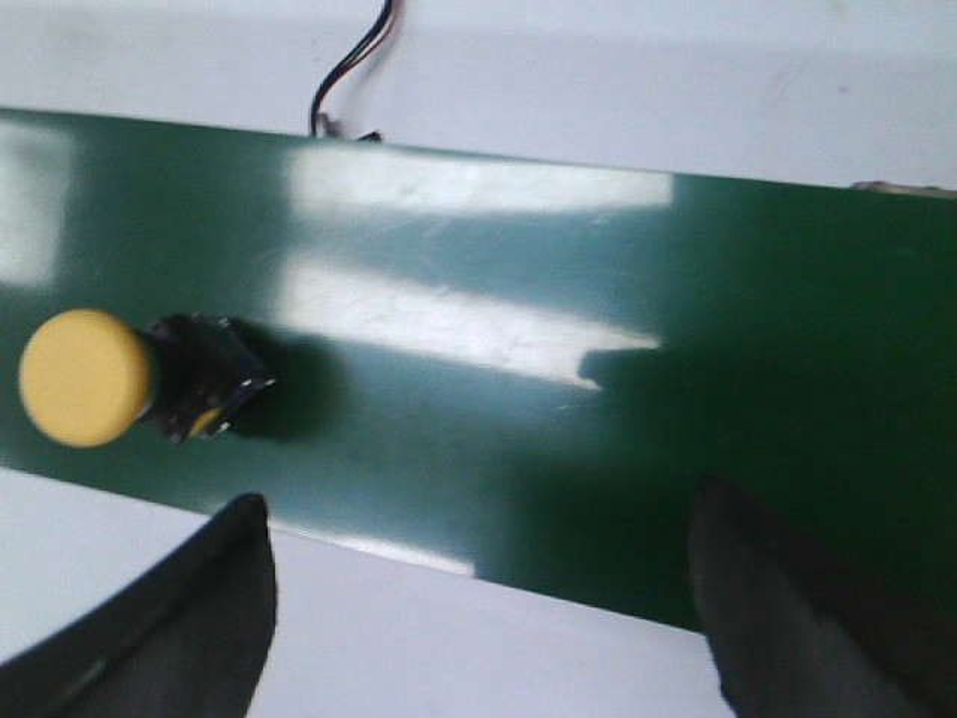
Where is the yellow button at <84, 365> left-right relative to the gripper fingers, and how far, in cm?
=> Just about 10.6 cm left.
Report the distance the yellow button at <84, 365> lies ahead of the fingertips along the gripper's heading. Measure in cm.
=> About 8.1 cm, forward only.
